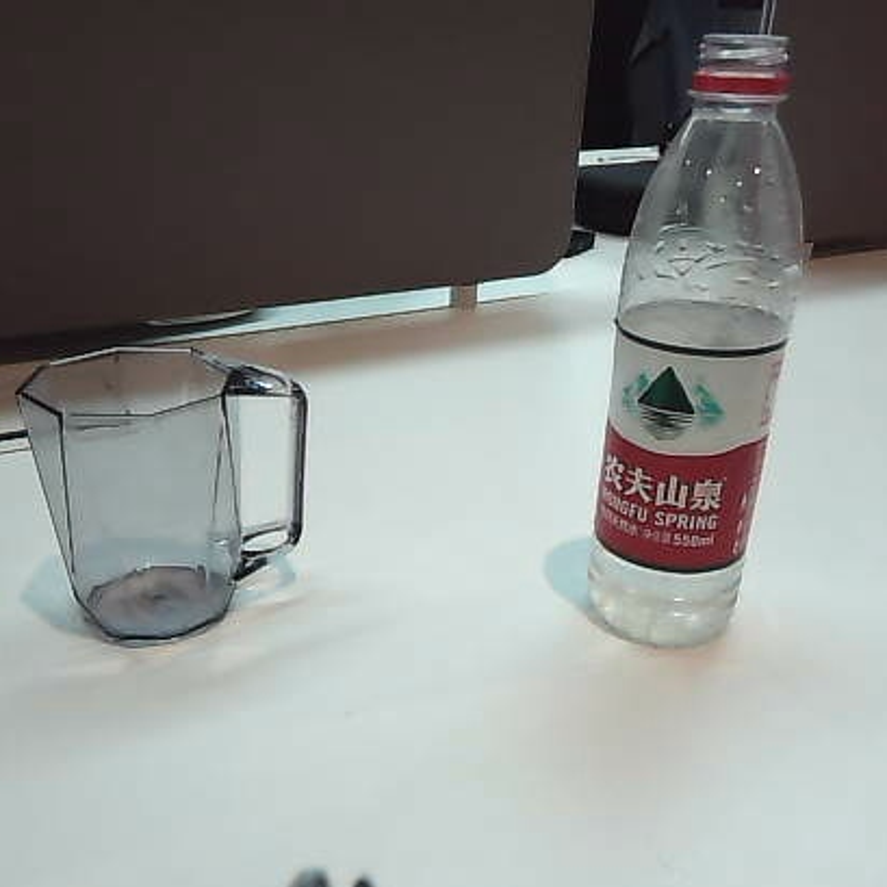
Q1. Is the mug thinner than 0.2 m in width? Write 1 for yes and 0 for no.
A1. 1

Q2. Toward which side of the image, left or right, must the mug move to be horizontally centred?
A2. right

